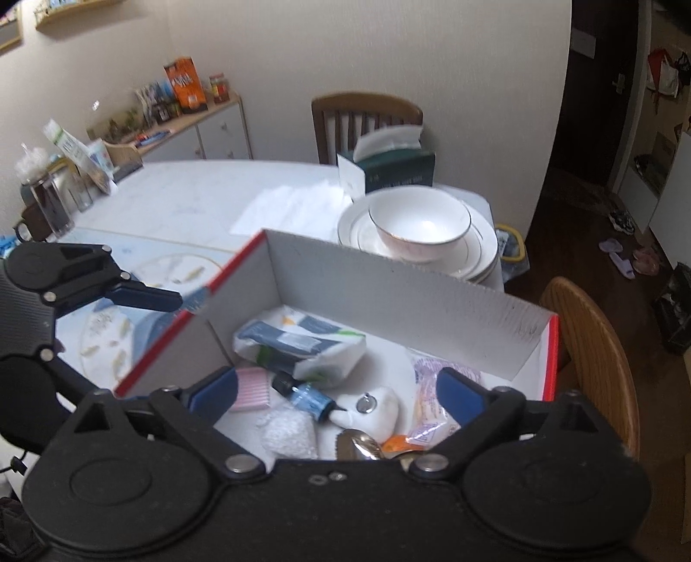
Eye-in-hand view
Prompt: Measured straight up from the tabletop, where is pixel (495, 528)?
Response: Approx. 23.6 cm.

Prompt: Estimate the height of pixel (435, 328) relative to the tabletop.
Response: Approx. 4.8 cm.

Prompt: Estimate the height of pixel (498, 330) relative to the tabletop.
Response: Approx. 7.1 cm.

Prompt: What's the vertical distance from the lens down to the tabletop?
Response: Approx. 28.7 cm.

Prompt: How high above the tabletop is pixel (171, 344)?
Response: Approx. 9.9 cm.

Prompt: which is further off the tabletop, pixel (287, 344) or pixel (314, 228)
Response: Pixel (287, 344).

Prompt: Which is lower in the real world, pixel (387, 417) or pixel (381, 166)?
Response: Pixel (387, 417).

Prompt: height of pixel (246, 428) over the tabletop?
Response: Approx. 0.0 cm.

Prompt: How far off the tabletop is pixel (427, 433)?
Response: Approx. 4.5 cm.

